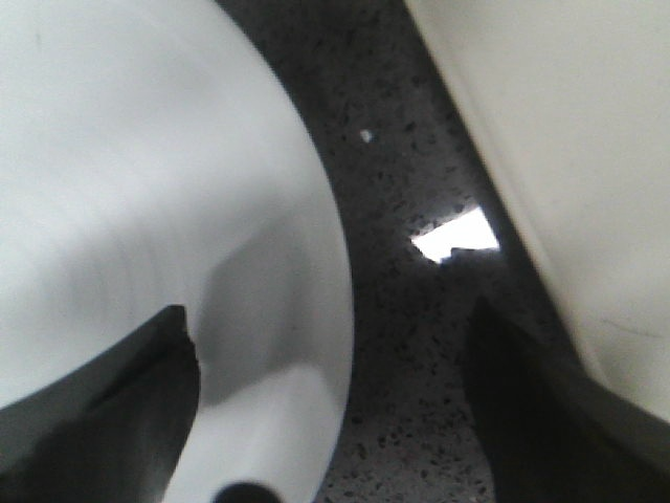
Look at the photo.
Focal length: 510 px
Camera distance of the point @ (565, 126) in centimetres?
11.9 cm.
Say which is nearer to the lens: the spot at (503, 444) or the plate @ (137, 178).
The spot at (503, 444).
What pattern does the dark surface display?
The dark surface is speckled with small, lighter flecks.
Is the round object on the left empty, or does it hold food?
The visible part of the round object is empty.
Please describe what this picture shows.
The picture shows a blurred, close view of part of a round white plate and a pale, straight-edged object on a dark speckled surface, with dark gripper fingers at the lower edge.
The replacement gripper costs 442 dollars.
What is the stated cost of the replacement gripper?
The stated cost of the replacement gripper is 442 dollars.
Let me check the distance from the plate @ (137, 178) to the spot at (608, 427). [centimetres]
10.8 cm.
